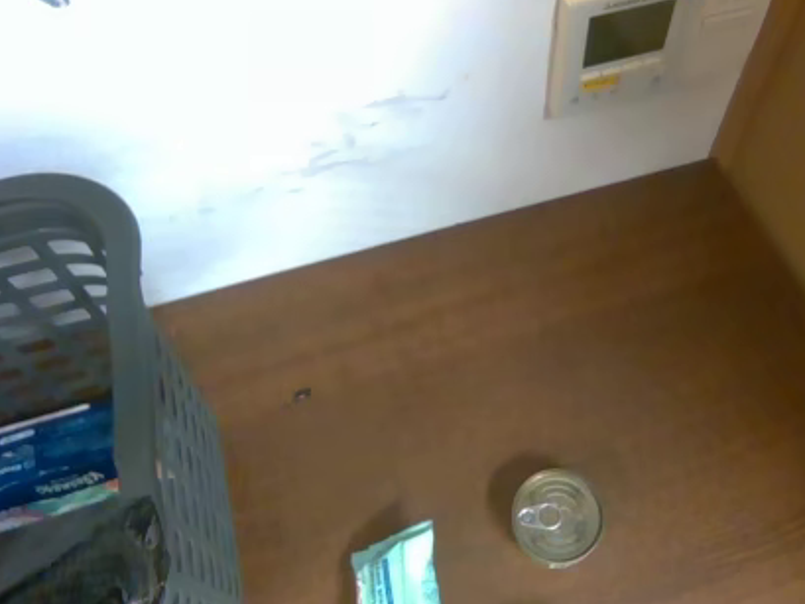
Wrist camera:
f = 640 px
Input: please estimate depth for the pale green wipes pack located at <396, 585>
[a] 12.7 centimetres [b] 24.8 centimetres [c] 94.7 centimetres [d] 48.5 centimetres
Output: d
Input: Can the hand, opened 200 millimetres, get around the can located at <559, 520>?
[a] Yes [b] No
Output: a
